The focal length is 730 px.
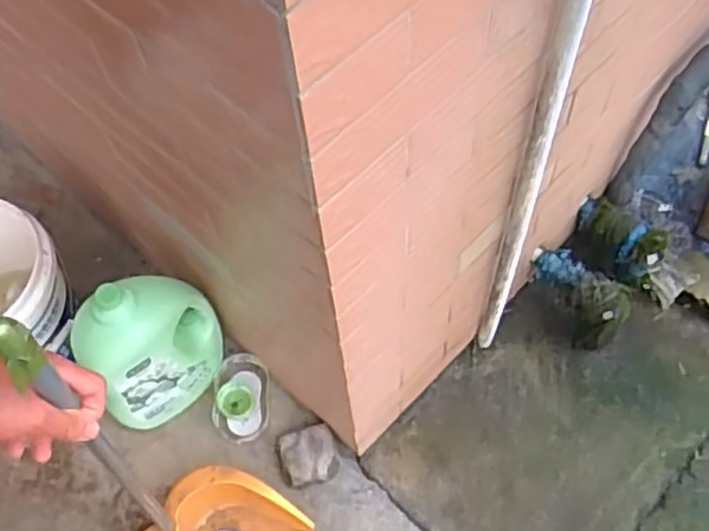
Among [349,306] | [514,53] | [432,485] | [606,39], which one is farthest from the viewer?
[432,485]

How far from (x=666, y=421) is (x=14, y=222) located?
1.06 meters

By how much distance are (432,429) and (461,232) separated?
456 millimetres

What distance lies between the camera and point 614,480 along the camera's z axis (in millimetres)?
1143

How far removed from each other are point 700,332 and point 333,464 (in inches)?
25.18

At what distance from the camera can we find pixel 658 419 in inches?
46.57

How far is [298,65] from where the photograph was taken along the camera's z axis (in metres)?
0.43

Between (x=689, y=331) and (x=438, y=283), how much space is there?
56.9cm

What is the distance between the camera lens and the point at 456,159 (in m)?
0.70

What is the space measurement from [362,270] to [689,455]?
75.6 cm

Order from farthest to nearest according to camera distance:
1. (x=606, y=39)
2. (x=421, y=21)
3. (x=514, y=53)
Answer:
(x=606, y=39) > (x=514, y=53) > (x=421, y=21)

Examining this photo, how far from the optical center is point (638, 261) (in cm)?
120.7

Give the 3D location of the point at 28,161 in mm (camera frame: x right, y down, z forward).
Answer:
(-653, -209, 1434)

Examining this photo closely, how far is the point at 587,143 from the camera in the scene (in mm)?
1000

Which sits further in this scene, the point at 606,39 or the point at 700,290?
the point at 700,290

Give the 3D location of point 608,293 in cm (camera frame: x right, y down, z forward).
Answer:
(38.8, 4.3, 113.8)

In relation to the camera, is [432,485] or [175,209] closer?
[175,209]

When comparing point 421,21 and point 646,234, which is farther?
point 646,234

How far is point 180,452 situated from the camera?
45.75 inches

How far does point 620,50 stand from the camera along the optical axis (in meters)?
0.85

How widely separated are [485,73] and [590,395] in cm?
72.5

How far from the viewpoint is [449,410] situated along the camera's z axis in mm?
1194

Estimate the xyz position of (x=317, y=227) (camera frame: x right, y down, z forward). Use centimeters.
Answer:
(-3.0, -3.1, 58.7)
